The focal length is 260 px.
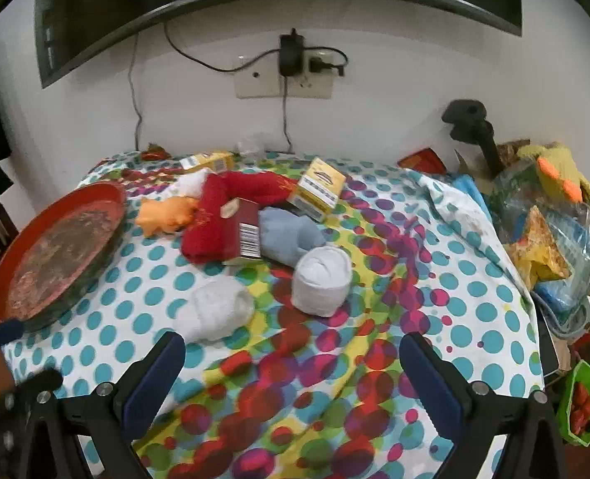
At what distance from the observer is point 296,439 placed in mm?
131

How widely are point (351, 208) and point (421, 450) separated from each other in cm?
28.6

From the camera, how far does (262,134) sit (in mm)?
453

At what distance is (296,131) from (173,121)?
26.5 centimetres

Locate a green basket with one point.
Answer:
(581,401)

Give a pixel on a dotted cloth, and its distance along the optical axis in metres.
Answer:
[479,310], 0.198 metres

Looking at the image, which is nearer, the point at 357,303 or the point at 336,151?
the point at 357,303

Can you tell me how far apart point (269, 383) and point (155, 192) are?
367 mm

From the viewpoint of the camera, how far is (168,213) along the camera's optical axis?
0.278 m

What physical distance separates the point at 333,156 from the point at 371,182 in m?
0.105

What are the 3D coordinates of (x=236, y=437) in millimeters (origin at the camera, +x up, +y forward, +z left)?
(-138, 136, 41)

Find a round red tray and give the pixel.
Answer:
(15, 264)

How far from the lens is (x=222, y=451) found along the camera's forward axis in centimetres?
12.7

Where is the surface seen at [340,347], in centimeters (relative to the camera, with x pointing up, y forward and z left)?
(-8.6, 18.9, -3.7)

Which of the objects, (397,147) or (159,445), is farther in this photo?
(397,147)

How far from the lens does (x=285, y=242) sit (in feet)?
0.788

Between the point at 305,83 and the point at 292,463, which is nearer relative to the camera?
the point at 292,463

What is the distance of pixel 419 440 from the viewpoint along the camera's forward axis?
12.5 centimetres

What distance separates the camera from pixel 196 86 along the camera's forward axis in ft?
1.321

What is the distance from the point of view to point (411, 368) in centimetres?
8.7
